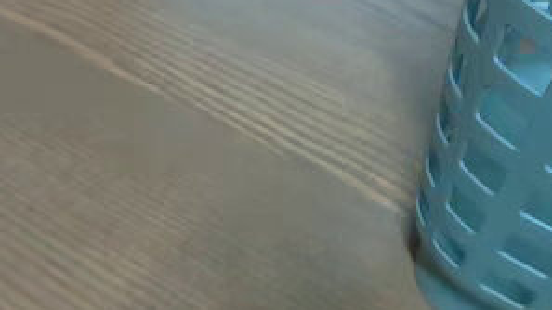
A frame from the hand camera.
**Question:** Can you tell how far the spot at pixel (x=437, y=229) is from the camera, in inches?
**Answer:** The spot at pixel (x=437, y=229) has a depth from the camera of 9.9 inches.

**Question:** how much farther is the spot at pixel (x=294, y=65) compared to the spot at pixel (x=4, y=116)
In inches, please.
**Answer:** The difference in camera distance, the spot at pixel (x=294, y=65) minus the spot at pixel (x=4, y=116), is 3.1 inches.

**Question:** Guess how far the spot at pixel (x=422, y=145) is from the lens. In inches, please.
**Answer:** From where the picture was taken, the spot at pixel (x=422, y=145) is about 14.7 inches away.

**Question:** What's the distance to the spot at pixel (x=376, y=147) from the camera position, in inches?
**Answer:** In this image, the depth of the spot at pixel (x=376, y=147) is roughly 14.4 inches.

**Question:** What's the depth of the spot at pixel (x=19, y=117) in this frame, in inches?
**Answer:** The spot at pixel (x=19, y=117) appears at a camera distance of 13.4 inches.

